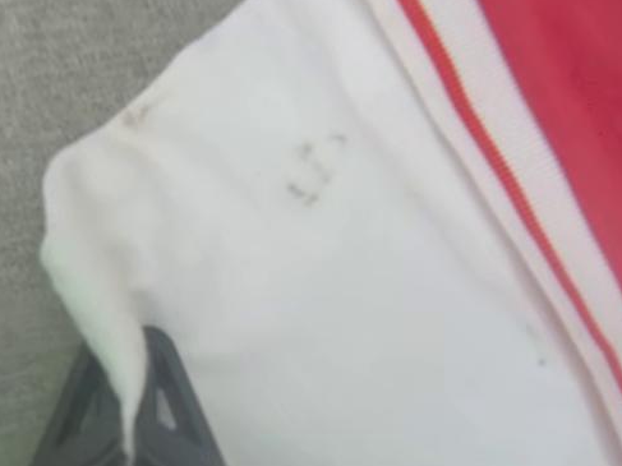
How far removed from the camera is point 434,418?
0.376ft

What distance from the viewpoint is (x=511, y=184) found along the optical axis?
0.431ft

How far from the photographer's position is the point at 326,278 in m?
0.114

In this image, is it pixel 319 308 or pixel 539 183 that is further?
pixel 539 183

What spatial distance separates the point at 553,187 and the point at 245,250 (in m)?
0.062

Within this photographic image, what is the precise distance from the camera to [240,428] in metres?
0.102

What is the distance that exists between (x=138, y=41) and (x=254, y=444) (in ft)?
0.250

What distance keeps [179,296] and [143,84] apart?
4.1 centimetres

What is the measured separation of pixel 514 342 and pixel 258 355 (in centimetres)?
4.8

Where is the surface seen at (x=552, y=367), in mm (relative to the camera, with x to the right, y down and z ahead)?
(43, 25, 125)

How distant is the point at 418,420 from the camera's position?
0.113m

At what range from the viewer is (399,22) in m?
0.132

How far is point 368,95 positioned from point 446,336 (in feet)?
0.156

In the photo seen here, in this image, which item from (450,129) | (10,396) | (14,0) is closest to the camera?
(10,396)

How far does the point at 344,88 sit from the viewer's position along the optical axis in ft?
0.416

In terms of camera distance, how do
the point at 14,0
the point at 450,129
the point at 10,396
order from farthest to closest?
the point at 450,129, the point at 14,0, the point at 10,396

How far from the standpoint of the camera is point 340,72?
0.419 ft

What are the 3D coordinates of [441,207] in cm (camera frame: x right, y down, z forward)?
(2.3, -0.4, 12.7)

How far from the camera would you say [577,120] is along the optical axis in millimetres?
139

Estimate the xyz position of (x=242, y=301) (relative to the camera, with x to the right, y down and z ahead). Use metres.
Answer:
(-0.012, 0.012, 0.107)
